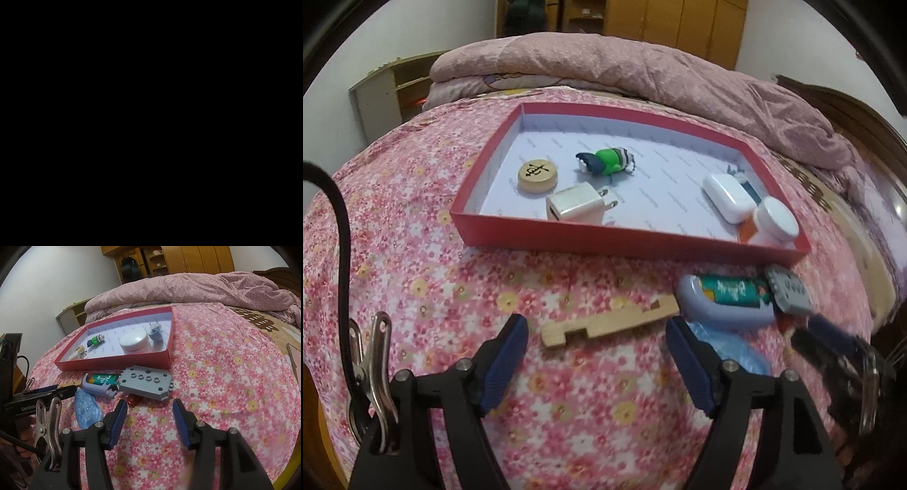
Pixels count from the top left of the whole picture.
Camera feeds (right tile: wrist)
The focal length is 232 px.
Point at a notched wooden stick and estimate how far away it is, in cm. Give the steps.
Position in the image: (611, 326)
Endpoints: (607, 310), (612, 334)
Size in the image = √((612 - 607)² + (334 - 310)²) = 25 px
True size ≈ 1.2 cm
Distance = focal length × true size / size in the image = 232 × 1.2 / 25 = 11.1 cm
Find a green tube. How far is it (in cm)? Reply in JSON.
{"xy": [726, 298], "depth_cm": 12.9}
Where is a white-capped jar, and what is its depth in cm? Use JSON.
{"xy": [777, 223], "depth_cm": 12.6}
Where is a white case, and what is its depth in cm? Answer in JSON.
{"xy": [728, 197], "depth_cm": 16.8}
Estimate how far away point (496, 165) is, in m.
0.170
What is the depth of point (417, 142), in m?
0.220
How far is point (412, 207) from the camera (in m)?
0.145
